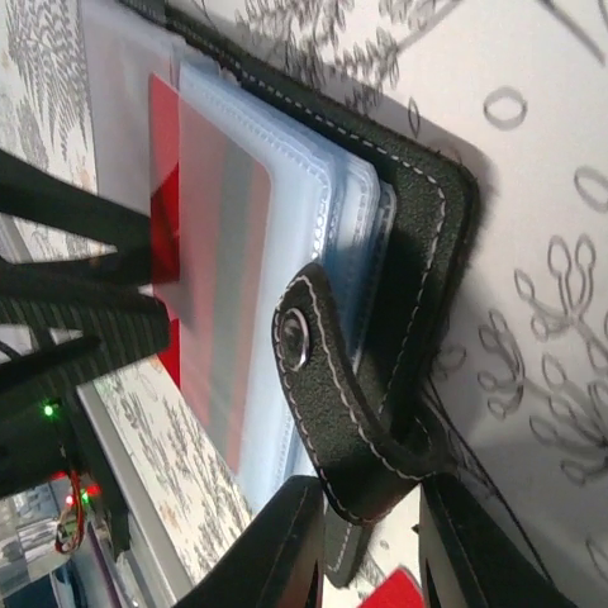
**The red VIP card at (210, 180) stays put; if you carried the stitched black card holder at (371, 433) there, would you move it right or left across the image?
a: right
b: left**
b: left

**Does pushing the gripper 0.8 inches ahead make its fingertips overshoot the red VIP card?
a: Yes
b: No**
b: No

**Toward the red VIP card, does the stitched black card holder at (371, 433) need to move up or down in the image?
a: down
b: up**
b: up

